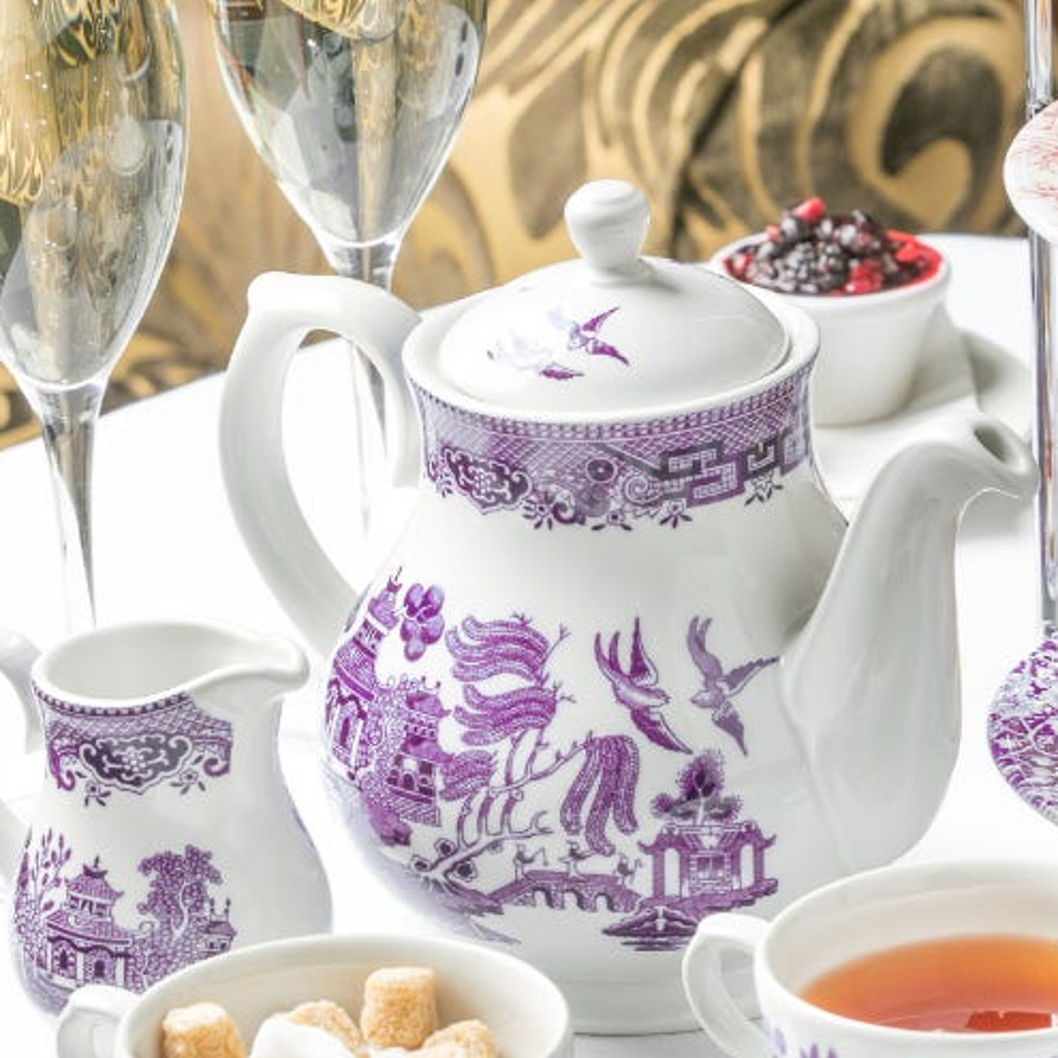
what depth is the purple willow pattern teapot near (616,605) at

107.3 cm

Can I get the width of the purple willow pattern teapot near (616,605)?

17.8 cm

